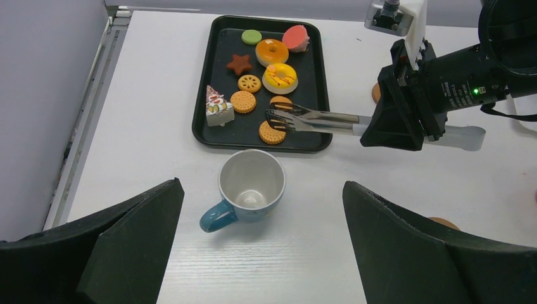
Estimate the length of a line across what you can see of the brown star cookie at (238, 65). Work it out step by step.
Actual size ≈ 4.8 cm
Endpoints: (227, 65), (251, 65)
Apparent size = 251 - 227 = 24 px
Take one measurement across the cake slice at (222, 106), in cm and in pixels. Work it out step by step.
Actual size ≈ 4.4 cm
Endpoints: (206, 106), (232, 106)
Apparent size = 232 - 206 = 26 px
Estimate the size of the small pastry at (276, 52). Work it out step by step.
Actual size ≈ 6.7 cm
Endpoints: (256, 52), (288, 52)
Apparent size = 288 - 256 = 32 px
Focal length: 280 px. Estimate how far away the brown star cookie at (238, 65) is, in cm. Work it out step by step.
Distance from the camera = focal length × actual size / apparent size = 280 × 4.8 / 24 = 56.0 cm
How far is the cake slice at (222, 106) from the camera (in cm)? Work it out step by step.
Distance from the camera = focal length × actual size / apparent size = 280 × 4.4 / 26 = 47.4 cm
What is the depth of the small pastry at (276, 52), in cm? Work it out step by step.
Distance from the camera = focal length × actual size / apparent size = 280 × 6.7 / 32 = 58.6 cm
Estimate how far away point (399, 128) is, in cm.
32.1
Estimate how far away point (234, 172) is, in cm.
37.0
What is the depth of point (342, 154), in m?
0.484
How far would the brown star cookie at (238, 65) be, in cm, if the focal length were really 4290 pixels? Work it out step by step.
Distance from the camera = focal length × actual size / apparent size = 4290 × 4.8 / 24 = 858.0 cm
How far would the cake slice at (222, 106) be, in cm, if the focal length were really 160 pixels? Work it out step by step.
Distance from the camera = focal length × actual size / apparent size = 160 × 4.4 / 26 = 27.1 cm
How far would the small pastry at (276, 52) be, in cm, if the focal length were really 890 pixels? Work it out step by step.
Distance from the camera = focal length × actual size / apparent size = 890 × 6.7 / 32 = 186.3 cm
